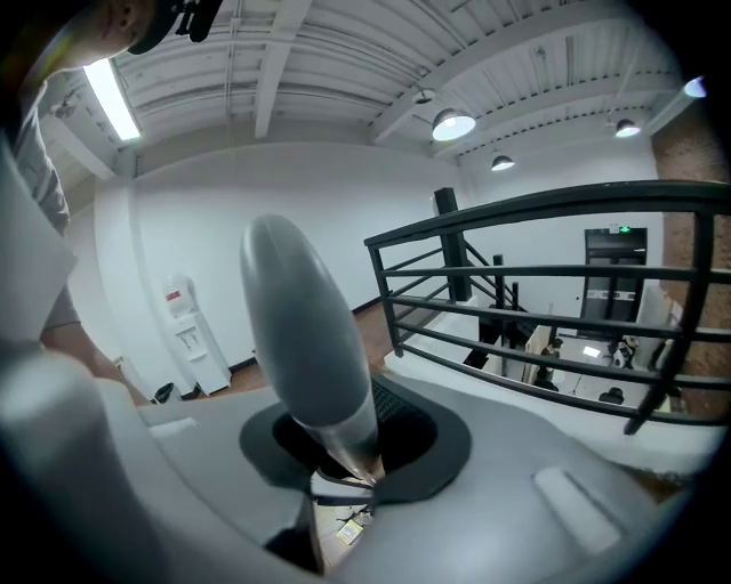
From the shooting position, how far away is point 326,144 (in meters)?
2.074

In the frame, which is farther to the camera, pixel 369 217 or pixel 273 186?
pixel 369 217

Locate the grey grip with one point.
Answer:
[302,332]

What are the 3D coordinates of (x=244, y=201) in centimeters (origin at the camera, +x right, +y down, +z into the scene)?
(-137.2, -105.9, 168.1)

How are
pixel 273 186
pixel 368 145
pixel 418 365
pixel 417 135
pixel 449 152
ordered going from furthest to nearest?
pixel 449 152
pixel 417 135
pixel 368 145
pixel 273 186
pixel 418 365

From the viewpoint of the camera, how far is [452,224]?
1.984 feet

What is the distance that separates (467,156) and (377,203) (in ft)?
13.726

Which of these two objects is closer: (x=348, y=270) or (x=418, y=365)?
(x=418, y=365)

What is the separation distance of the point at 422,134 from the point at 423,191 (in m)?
1.326

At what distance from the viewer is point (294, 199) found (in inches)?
78.33

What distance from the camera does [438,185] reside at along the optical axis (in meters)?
3.587

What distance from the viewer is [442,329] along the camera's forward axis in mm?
1471

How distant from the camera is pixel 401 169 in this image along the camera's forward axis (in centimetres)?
290.5

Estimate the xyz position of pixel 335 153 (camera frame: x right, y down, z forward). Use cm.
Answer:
(-38.7, -206.8, 217.8)

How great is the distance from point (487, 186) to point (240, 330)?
6644 millimetres

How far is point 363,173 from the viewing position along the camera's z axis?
2.481 m

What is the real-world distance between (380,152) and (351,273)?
2300 mm

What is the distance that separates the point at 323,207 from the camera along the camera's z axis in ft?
7.255
